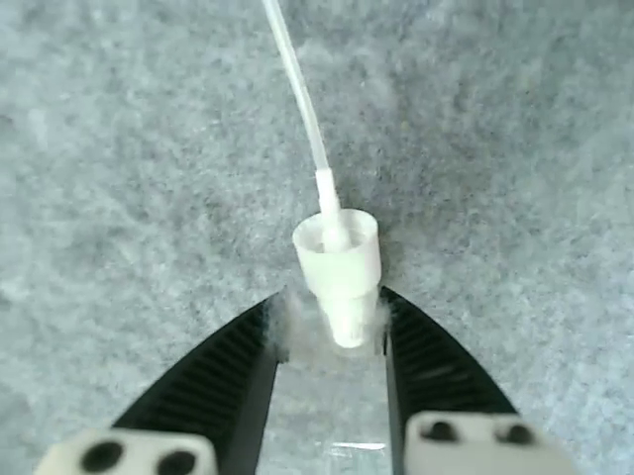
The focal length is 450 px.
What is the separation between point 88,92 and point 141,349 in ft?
0.258

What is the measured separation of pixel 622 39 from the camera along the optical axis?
0.392 ft

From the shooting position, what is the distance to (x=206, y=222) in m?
0.125

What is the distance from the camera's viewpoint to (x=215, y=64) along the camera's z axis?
0.348 feet

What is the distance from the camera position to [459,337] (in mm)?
161

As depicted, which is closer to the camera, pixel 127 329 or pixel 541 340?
pixel 127 329

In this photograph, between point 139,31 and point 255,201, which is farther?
point 255,201

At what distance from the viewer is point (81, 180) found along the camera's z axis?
0.373 feet

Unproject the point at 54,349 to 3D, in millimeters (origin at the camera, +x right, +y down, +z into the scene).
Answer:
(-80, 34, 136)

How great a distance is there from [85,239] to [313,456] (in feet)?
0.398

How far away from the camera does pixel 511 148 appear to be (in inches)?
5.09

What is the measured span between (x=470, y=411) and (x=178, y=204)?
0.283ft

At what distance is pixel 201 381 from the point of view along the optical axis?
0.296 feet

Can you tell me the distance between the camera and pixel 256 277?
0.136m

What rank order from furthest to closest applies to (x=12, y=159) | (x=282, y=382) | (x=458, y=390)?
(x=282, y=382)
(x=12, y=159)
(x=458, y=390)

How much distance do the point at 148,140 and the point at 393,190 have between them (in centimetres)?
6.7

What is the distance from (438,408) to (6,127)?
0.369ft

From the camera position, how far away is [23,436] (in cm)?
15.1

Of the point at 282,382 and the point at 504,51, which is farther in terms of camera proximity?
the point at 282,382

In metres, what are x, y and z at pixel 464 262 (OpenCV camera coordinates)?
(0.048, 0.008, 0.146)

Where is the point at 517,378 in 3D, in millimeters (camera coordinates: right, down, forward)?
(79, 56, 176)

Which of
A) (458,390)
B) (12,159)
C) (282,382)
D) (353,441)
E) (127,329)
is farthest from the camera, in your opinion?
(353,441)

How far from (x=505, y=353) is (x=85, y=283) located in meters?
0.146
